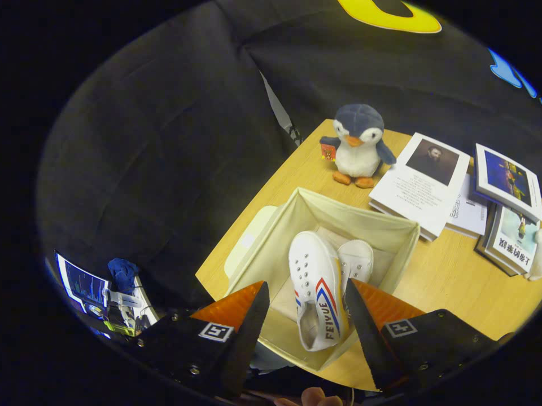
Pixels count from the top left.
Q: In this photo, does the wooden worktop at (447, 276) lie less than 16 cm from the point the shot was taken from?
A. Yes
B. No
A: B. No
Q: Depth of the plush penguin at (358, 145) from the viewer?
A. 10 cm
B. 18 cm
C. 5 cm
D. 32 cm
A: D. 32 cm
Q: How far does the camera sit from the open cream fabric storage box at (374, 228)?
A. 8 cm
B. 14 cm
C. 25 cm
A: C. 25 cm
